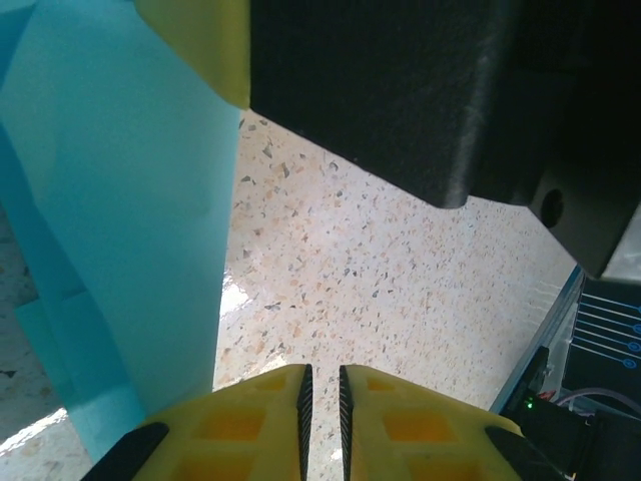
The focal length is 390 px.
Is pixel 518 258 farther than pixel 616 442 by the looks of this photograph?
No

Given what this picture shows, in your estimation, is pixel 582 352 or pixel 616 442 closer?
pixel 616 442

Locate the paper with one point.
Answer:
[120,221]

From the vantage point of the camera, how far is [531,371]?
461 millimetres

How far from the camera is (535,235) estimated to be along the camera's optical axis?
0.35 m

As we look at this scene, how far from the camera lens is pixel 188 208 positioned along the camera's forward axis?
93 millimetres

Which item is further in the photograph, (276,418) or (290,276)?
(290,276)

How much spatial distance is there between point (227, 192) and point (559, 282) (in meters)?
0.52

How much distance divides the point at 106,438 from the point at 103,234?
0.168 feet

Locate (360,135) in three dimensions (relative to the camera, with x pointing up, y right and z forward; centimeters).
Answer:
(1.4, 0.5, 5.4)

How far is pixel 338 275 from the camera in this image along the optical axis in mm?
149

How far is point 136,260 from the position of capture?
88 mm

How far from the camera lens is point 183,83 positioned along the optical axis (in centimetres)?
8.9

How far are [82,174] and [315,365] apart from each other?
0.352 ft

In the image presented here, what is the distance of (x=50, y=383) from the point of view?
0.272ft

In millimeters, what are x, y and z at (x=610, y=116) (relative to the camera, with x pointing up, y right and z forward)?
(16, 37, 49)

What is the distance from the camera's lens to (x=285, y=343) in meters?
0.14

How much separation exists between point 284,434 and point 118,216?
0.187ft
